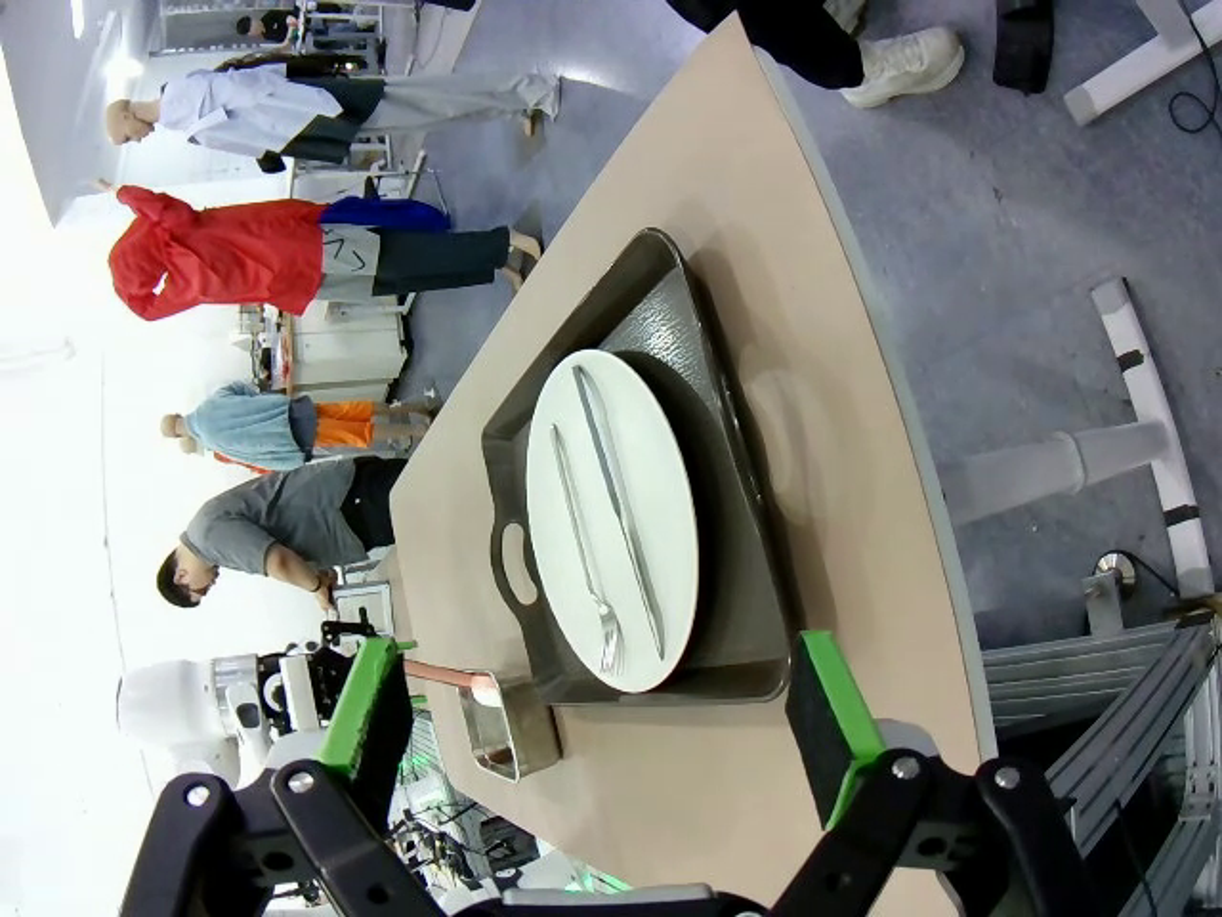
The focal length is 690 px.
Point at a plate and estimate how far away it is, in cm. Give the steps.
Position in the image: (611, 514)
Endpoints: (586, 349), (639, 693)
Span in pixels = sqrt((639 - 586)**2 + (693 - 349)**2) = 348 px
Physical span ~ 25.7 cm
Depth = focal length * physical span / span in pixels = 690 * 25.7 / 348 = 51.0 cm
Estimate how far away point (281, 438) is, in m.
3.47
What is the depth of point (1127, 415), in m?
0.87
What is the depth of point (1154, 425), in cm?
79.3
